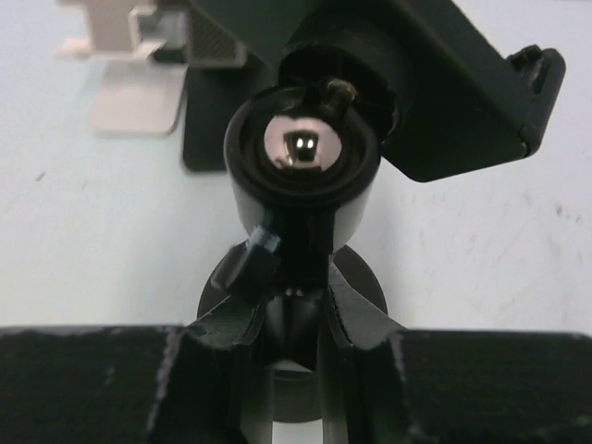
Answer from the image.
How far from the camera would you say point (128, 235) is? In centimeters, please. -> about 24.1 cm
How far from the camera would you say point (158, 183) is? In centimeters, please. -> about 25.8 cm
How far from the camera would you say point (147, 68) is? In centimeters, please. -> about 29.3 cm
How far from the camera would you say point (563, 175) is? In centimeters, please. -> about 27.7 cm
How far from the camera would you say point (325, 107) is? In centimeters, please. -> about 7.7 cm
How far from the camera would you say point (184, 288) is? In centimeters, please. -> about 22.9 cm
